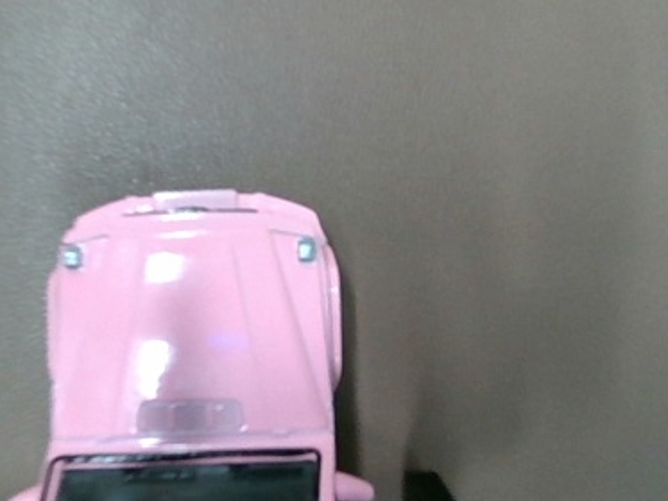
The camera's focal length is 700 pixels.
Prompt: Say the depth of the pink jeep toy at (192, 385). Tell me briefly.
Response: The depth is 111 millimetres.

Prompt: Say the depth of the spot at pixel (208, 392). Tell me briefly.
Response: The depth is 111 millimetres.

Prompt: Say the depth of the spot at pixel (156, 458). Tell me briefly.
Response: The depth is 106 millimetres.

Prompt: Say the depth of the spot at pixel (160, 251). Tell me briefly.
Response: The depth is 117 millimetres.

